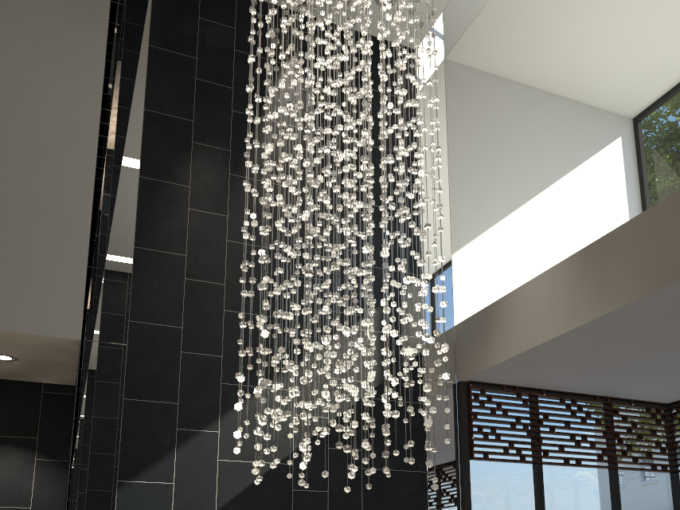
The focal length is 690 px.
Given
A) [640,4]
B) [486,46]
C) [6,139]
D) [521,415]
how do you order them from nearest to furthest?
[6,139] → [521,415] → [640,4] → [486,46]

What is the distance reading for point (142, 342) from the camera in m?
4.80

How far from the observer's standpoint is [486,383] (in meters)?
5.62

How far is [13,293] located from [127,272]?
0.75 meters

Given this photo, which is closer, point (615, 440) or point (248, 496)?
point (248, 496)

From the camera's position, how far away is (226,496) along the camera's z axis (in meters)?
4.55

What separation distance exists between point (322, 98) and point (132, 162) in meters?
1.46

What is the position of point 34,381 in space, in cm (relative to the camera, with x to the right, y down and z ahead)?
(-252, 103, 561)

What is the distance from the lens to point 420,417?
5374 millimetres

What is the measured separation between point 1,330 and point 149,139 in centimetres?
181

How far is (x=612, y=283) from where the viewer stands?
4192 millimetres

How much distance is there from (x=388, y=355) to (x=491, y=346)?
4.80ft

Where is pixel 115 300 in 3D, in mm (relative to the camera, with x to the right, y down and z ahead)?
(-1558, 323, 4855)

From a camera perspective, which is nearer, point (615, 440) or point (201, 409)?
point (201, 409)

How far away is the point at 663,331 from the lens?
4.46 m

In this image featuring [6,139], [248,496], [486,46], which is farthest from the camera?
[486,46]

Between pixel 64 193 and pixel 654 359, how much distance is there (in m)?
4.42

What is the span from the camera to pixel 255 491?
465 centimetres

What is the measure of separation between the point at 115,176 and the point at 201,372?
1.55m

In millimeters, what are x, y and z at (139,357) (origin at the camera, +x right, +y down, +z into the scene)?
(-1388, 703, 4748)

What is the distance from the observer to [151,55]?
5.77 meters

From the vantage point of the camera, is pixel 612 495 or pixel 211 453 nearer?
pixel 211 453

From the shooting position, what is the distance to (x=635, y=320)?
4.28 metres
